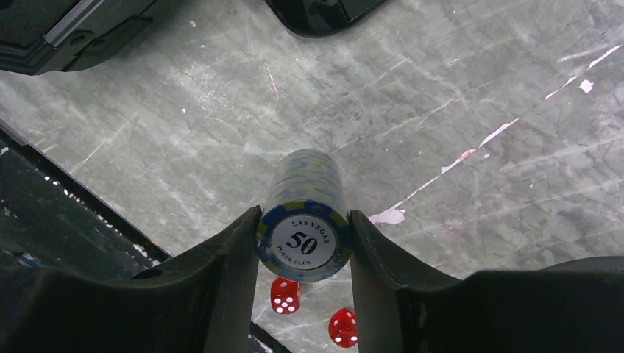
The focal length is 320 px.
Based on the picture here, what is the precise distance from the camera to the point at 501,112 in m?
0.175

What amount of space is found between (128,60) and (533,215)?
0.825 ft

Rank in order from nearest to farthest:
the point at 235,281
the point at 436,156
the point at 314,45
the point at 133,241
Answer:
the point at 235,281 < the point at 314,45 < the point at 436,156 < the point at 133,241

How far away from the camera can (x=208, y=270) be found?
0.078 metres

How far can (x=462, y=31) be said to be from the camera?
0.524 feet

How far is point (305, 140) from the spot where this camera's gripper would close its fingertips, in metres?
0.050

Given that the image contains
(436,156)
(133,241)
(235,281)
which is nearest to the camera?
(235,281)

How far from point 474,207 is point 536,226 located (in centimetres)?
4.5

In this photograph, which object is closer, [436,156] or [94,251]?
[436,156]

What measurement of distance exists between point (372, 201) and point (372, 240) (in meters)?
0.095

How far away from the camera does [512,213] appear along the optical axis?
0.653 feet

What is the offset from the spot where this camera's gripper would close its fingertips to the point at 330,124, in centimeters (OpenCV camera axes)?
(1.3, -4.7, 2.8)

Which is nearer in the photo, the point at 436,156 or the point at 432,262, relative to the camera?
the point at 436,156

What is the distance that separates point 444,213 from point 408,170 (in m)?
0.039

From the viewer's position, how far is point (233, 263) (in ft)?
0.315

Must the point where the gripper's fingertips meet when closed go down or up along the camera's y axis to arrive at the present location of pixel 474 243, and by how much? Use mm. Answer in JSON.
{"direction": "down", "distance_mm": 26}

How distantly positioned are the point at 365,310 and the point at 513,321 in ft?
0.232

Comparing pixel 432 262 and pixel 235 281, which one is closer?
pixel 235 281

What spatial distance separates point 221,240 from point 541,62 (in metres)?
0.180

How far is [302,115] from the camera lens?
0.176 meters

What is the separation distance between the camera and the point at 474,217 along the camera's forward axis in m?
0.200

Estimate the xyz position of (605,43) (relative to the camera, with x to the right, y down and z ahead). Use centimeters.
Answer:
(14.7, -6.8, 16.2)

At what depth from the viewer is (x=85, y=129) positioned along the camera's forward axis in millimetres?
178

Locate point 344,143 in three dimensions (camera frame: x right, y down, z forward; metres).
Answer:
(0.015, -0.018, 0.182)

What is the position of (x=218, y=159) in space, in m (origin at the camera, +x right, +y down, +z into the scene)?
(-0.058, -0.009, 0.185)

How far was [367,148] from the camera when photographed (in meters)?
0.183

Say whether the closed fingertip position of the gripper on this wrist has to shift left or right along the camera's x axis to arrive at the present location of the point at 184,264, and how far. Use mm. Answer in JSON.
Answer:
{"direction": "left", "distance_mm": 28}
